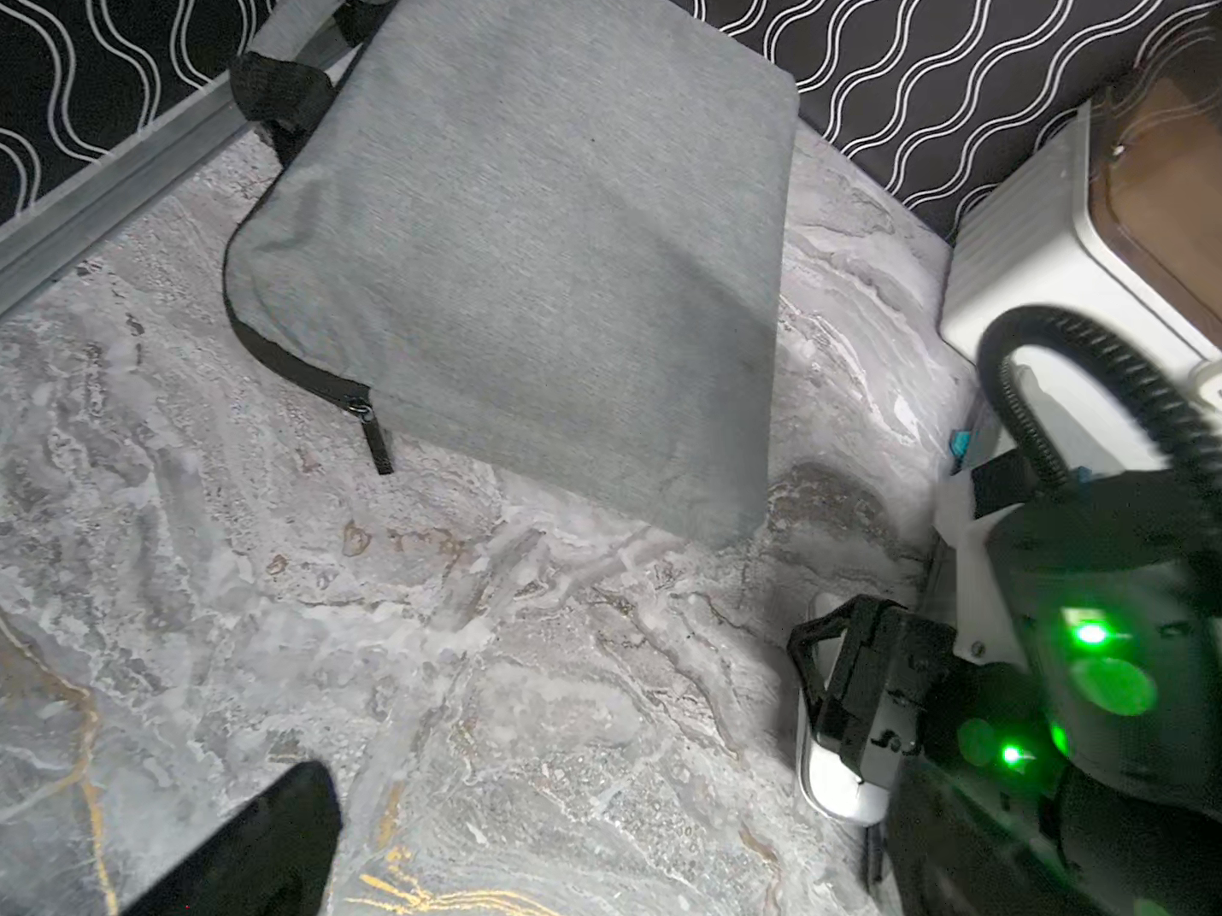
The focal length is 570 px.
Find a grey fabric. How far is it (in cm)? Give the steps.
Location: (510, 249)
Opposite edges: (316, 133), (776, 302)
Size in pixels = sqrt((776 - 316)^2 + (302 - 133)^2) = 490 px
True size ≈ 28.6 cm
Depth = focal length * true size / size in pixels = 570 * 28.6 / 490 = 33.3 cm
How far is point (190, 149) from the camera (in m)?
0.33
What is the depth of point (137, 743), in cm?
22.5
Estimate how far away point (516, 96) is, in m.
0.34
